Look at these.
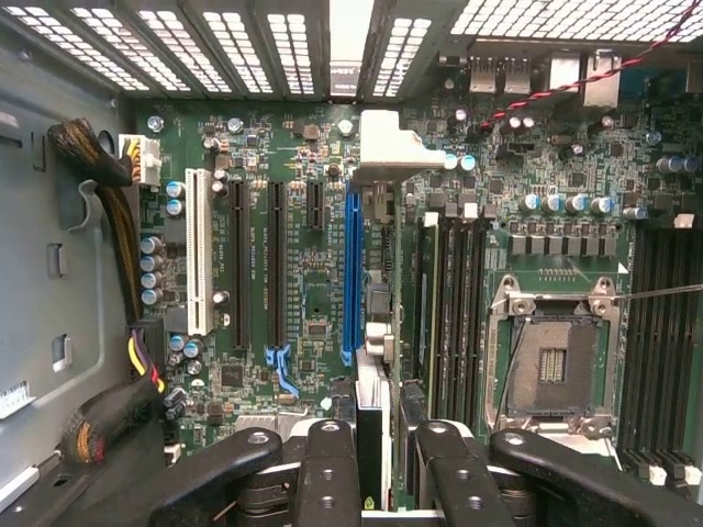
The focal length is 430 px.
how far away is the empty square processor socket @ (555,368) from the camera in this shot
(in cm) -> Measured from the camera, the empty square processor socket @ (555,368) is 24.7 centimeters away.
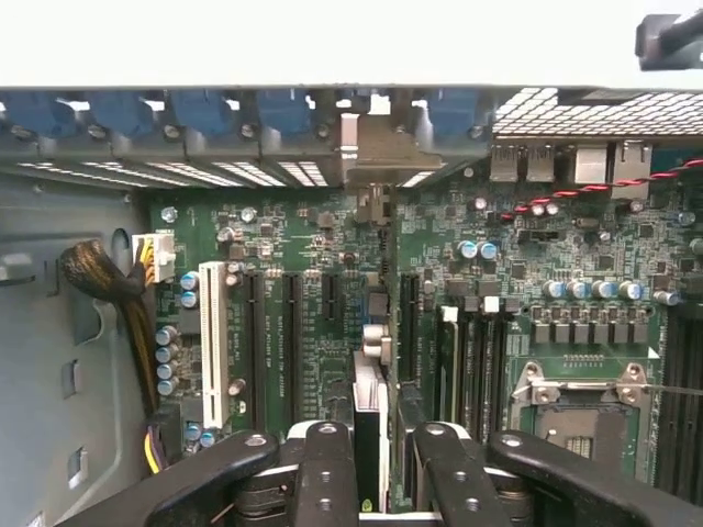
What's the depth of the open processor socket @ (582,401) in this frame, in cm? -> Looking through the camera, the open processor socket @ (582,401) is about 23.3 centimeters away.
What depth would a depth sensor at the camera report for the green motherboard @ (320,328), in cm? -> Along the camera's viewing axis, the green motherboard @ (320,328) is 23.2 centimeters out.
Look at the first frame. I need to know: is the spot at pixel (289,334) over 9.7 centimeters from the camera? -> Yes
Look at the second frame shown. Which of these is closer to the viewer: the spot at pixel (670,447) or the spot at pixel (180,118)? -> The nearer to the camera, of the spot at pixel (670,447) and the spot at pixel (180,118), is the spot at pixel (180,118).
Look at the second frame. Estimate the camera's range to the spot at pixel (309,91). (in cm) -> In camera coordinates, the spot at pixel (309,91) has a depth of 11.1 centimeters.
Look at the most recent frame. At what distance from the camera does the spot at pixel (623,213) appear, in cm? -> Measured from the camera, the spot at pixel (623,213) is 22.5 centimeters away.
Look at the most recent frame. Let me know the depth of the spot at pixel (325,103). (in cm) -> The estimated depth of the spot at pixel (325,103) from the camera is 11.3 centimeters.
